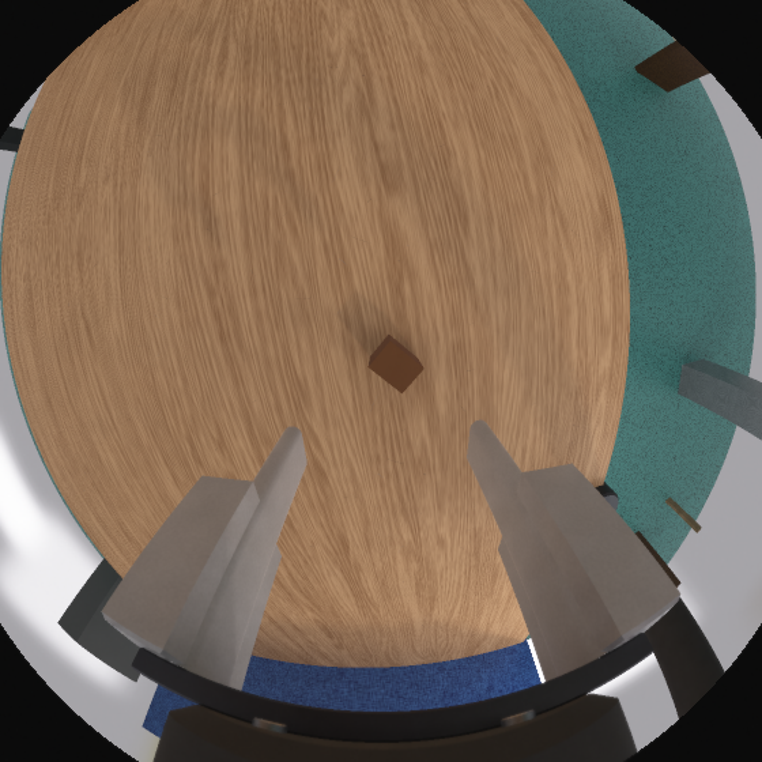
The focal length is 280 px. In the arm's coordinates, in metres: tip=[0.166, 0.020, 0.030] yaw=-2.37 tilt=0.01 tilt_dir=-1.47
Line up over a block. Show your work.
Block: at (395, 363)
Where the gripper would land: (383, 372)
Gap right in the picture ~ 0.009 m
Gap up in the picture ~ 0.015 m
Picture right, in the arm's axes = (cos(yaw), sin(yaw)) = (cos(-2.37), sin(-2.37)) = (-0.717, -0.697)
Picture up, in the arm's axes = (-sin(yaw), cos(yaw)) = (0.697, -0.717)
Move = gap right * picture right + gap up * picture up = 0.009 * (-0.717, -0.697) + 0.015 * (0.697, -0.717) = (0.004, -0.017) m
Target = tip + move = (0.166, 0.020) + (0.004, -0.017) = (0.170, 0.003) m
Length of the move = sqrt(0.004**2 + (-0.017)**2) = 0.017 m
Already lined up (within 0.02 m)? 0.017 < 0.02, so yes
